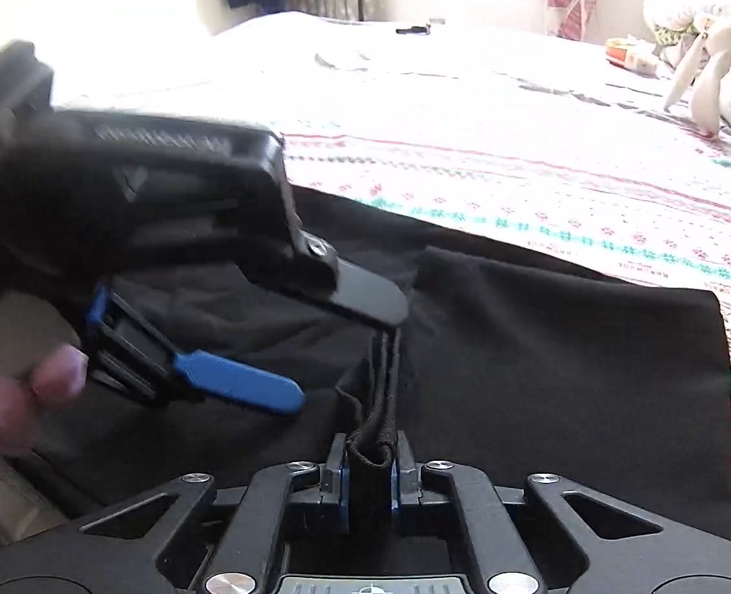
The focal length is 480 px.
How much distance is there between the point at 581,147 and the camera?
1.629 ft

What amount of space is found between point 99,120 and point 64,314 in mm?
60

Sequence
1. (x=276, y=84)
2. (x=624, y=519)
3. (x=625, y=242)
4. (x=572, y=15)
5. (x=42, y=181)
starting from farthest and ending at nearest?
(x=572, y=15) > (x=276, y=84) > (x=625, y=242) > (x=42, y=181) > (x=624, y=519)

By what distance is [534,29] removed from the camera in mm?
2118

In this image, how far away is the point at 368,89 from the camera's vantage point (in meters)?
0.701

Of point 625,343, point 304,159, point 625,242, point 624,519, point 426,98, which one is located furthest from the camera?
point 426,98

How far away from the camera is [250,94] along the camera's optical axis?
2.388 ft

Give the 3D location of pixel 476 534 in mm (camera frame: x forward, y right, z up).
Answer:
(68, 17, -37)

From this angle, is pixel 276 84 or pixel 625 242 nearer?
pixel 625 242

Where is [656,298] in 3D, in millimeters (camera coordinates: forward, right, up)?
(247, 171, 1)

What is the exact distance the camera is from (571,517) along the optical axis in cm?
7.0

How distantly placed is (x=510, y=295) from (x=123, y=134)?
0.215 metres

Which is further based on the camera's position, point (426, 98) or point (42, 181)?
point (426, 98)

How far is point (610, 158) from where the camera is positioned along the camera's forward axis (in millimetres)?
472

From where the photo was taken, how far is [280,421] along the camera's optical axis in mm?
208

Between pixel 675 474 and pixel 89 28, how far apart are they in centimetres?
216.1

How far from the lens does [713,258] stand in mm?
314

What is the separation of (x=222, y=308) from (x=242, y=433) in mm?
90

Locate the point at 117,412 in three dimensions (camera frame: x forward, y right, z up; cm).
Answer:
(21.2, -12.3, -5.5)

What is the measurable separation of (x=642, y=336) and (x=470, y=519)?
21.1 cm

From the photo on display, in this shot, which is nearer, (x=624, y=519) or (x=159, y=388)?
(x=624, y=519)

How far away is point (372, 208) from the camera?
13.45 inches

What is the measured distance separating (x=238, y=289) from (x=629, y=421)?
0.743ft
